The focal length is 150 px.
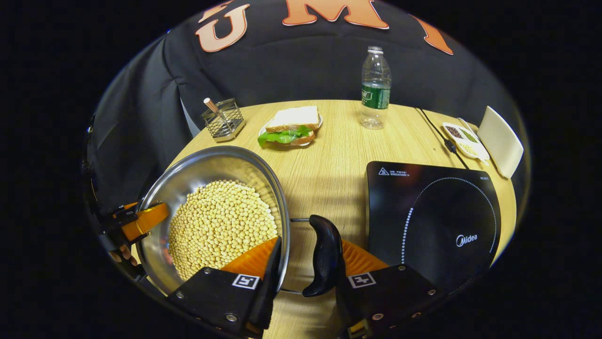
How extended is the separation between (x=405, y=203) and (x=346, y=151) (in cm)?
16.7

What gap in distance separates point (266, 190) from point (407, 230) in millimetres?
168

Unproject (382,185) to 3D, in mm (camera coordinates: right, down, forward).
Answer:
(93, 16, 158)

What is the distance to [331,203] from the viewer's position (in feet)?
0.68

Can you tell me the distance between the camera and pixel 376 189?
0.514ft

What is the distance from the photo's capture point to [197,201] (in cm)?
20.7

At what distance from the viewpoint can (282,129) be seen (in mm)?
282

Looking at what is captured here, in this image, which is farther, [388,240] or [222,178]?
[222,178]

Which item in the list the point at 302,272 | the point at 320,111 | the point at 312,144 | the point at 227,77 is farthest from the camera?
the point at 227,77

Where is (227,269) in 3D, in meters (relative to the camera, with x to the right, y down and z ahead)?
(-0.050, 0.072, 0.072)

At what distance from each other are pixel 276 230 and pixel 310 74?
56.7 cm

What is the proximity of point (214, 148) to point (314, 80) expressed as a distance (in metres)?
0.48

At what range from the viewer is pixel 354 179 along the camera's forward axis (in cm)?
23.1

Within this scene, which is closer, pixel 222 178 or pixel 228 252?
pixel 228 252

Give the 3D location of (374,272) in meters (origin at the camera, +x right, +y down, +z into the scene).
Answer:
(0.041, 0.065, 0.061)

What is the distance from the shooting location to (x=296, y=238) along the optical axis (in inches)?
7.11

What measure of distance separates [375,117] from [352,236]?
27.9 cm

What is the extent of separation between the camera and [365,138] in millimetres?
297

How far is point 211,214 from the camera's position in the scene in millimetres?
191

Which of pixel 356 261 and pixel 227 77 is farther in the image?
pixel 227 77

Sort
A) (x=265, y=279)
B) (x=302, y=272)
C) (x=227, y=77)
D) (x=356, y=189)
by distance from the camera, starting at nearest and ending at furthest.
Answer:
(x=265, y=279) → (x=302, y=272) → (x=356, y=189) → (x=227, y=77)

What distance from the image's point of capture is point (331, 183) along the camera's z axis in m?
0.23

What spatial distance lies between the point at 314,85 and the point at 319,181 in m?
0.46
